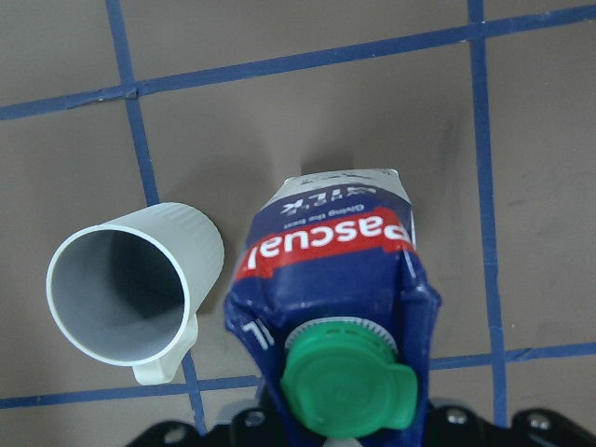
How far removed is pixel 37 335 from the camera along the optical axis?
1.185 feet

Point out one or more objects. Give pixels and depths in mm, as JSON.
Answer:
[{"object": "green cap", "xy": [348, 387], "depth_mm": 114}]

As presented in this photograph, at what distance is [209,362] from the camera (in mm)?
355

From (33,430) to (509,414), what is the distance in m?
0.41

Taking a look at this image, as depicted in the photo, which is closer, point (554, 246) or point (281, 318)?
point (281, 318)

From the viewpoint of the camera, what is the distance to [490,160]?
30.3 centimetres

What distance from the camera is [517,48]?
0.938 ft

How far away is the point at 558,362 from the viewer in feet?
1.09

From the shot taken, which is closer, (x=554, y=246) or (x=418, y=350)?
(x=418, y=350)

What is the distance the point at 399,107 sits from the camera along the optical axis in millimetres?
300

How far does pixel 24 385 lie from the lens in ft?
1.22

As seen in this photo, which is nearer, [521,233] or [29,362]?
[521,233]

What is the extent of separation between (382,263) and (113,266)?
0.24m

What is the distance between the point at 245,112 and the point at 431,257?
17.2 centimetres

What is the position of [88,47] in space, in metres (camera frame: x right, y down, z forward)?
(-0.151, -0.126, 0.307)

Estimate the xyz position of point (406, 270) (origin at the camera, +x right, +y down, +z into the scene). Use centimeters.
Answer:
(3.2, 1.4, 13.0)

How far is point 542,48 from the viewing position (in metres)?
0.28

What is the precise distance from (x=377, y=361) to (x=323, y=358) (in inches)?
0.55
